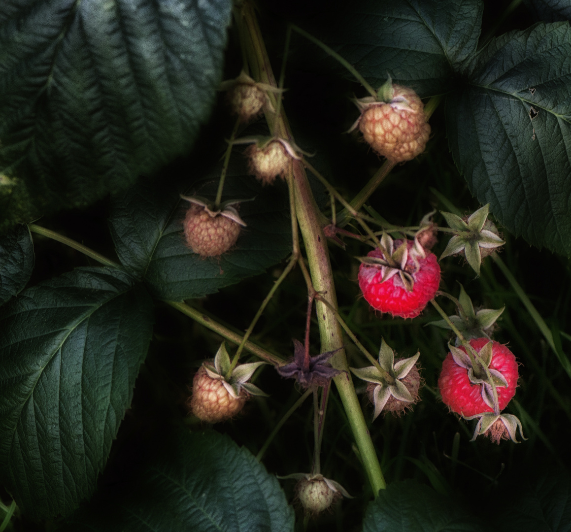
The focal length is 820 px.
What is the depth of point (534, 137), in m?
0.21
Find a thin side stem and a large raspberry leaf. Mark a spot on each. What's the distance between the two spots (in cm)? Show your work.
Thin side stem: at (225, 331), depth ≈ 21.0 cm
Large raspberry leaf: at (169, 249), depth ≈ 21.0 cm
Offset across the image ≈ 2.6 cm
Depth offset = 21.0 - 21.0 = 0.0 cm
Distance = √(offset across the image² + depth offset²) = √(2.6² + 0.0²) = 2.6 cm
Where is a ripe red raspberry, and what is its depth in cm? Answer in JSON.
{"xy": [395, 286], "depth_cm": 18.1}
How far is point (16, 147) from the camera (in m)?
0.17
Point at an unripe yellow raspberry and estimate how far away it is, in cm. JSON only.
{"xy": [395, 125], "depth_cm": 17.4}
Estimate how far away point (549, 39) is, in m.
0.21
